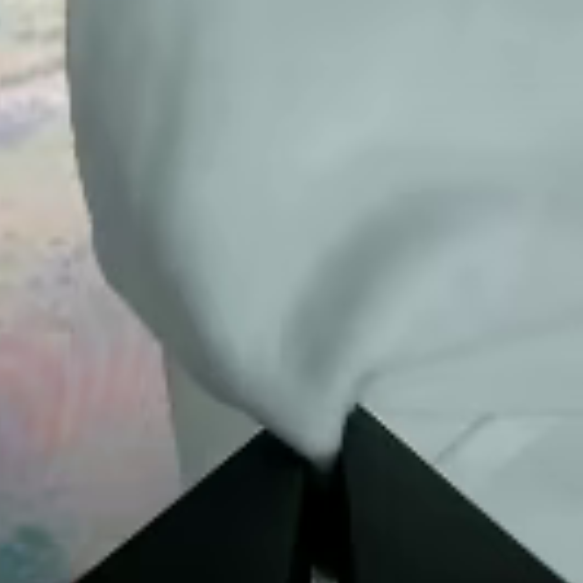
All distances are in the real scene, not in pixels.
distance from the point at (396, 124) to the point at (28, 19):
65 mm
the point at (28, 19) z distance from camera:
174 mm
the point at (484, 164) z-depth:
191 mm
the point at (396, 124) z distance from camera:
187 mm
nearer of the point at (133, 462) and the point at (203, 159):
the point at (203, 159)
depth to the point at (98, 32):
178 mm
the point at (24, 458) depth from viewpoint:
202 mm
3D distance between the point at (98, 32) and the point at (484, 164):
72 mm
